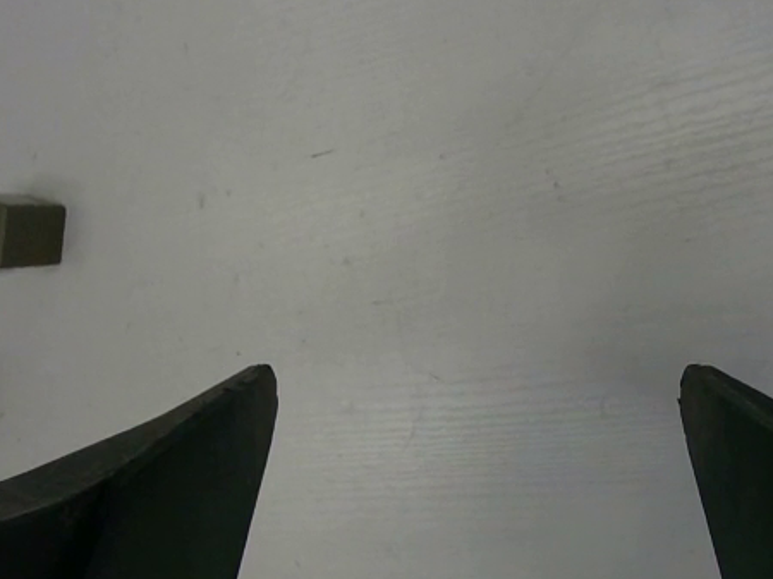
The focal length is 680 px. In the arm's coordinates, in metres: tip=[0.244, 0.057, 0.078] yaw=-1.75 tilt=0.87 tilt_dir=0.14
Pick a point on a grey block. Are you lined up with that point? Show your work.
Grey block: at (11, 229)
Going straight down, the gripper lands at: (577, 320)
Offset right in the image: about -0.243 m
Offset up in the image: about 0.034 m
Image right, in the arm's axes = (cos(yaw), sin(yaw)) = (cos(-1.75), sin(-1.75)) = (-0.178, -0.984)
Image up, in the arm's axes = (-sin(yaw), cos(yaw)) = (0.984, -0.178)
Move = offset right * image right + offset up * image up = -0.243 * (-0.178, -0.984) + 0.034 * (0.984, -0.178) = (0.077, 0.233) m
Goal = tip + move = (0.244, 0.057) + (0.077, 0.233) = (0.321, 0.290) m
Length of the move = sqrt(0.077^2 + 0.233^2) = 0.245 m
Lined up (within 0.02 m)? 0.245 >= 0.02, so no
